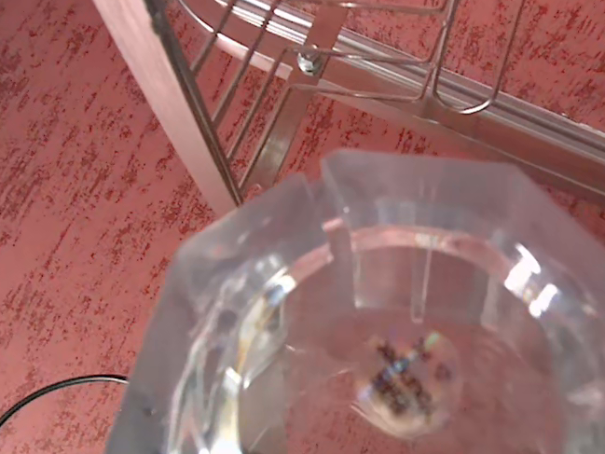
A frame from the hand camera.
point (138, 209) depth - 79 centimetres
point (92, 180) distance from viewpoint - 80 centimetres
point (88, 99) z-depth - 83 centimetres
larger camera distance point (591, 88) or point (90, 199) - point (90, 199)
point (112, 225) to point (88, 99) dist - 16 centimetres
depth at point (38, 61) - 84 centimetres
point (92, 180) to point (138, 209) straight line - 7 centimetres
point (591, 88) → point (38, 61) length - 69 centimetres
